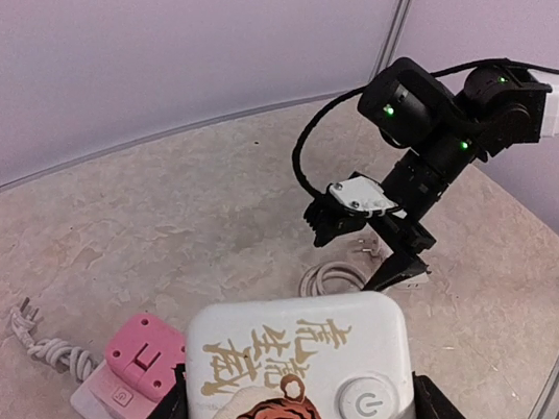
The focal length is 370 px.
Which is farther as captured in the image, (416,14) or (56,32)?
(416,14)

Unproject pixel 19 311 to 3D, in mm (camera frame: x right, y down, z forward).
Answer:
(-294, 112, 333)

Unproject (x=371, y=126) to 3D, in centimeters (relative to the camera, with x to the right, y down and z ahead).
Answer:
(20.5, -18.6, 79.1)

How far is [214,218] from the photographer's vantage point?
511 millimetres

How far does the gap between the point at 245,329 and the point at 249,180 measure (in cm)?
50.4

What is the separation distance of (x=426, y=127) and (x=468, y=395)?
32.0 centimetres

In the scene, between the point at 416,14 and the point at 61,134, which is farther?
the point at 416,14

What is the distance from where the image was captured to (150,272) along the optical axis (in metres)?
0.427

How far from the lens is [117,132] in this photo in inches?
23.29

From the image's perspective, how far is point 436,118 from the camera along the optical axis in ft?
0.992

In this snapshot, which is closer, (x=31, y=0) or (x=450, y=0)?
(x=31, y=0)

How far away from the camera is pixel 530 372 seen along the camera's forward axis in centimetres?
39.3

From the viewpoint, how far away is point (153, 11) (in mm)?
490

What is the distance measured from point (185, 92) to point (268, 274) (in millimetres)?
376

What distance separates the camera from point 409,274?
1.200 ft

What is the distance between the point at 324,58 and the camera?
804mm

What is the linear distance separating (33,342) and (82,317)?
2.61 inches

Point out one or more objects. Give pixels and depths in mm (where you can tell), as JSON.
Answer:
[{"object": "white tiger cube", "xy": [302, 392], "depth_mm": 77}, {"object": "pale cord", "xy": [58, 351]}]
